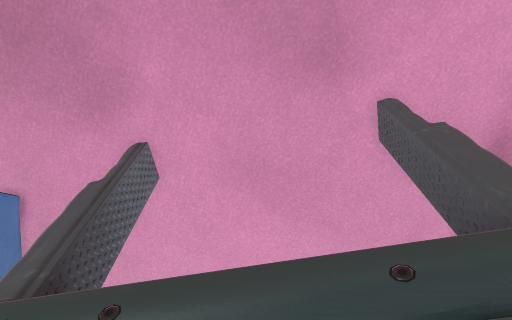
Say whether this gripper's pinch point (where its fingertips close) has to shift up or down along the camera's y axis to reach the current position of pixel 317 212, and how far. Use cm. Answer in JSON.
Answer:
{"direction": "down", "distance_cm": 5.0}

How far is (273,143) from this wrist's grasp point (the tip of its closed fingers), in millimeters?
42

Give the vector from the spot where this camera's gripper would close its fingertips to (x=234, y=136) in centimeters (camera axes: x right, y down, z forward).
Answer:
(-1.9, -0.5, 3.9)

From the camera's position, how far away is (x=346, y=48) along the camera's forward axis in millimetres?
223

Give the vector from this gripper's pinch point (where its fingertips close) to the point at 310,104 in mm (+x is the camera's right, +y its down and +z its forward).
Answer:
(31, -25, 30)

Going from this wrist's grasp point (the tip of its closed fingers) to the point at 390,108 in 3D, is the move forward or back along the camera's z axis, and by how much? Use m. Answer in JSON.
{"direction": "back", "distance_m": 0.026}

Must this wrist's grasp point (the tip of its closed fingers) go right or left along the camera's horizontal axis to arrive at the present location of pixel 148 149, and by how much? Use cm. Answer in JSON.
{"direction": "left", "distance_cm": 6.5}

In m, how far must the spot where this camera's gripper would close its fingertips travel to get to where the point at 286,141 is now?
0.044

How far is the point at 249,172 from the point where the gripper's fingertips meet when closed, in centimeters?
5.5

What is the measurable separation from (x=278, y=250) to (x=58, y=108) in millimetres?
187

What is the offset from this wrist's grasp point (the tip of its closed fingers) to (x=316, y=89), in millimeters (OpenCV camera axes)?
(35, -34, 26)

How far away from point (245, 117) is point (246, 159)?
3.1cm

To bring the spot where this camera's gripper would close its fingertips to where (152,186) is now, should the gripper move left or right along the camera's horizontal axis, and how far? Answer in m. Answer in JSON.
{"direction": "left", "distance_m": 0.062}

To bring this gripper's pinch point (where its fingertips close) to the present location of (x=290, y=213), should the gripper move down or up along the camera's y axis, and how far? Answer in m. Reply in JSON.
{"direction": "down", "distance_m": 0.051}

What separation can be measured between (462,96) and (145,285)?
231 mm

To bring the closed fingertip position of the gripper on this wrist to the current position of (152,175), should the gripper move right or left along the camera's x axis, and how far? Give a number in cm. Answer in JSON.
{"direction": "left", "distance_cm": 6.2}

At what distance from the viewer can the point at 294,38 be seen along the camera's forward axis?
0.724 feet

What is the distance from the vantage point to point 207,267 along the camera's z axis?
0.294 meters

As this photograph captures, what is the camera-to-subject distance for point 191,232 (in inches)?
11.05

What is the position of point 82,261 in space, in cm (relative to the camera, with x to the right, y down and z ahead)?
(-6.1, 3.5, 12.7)
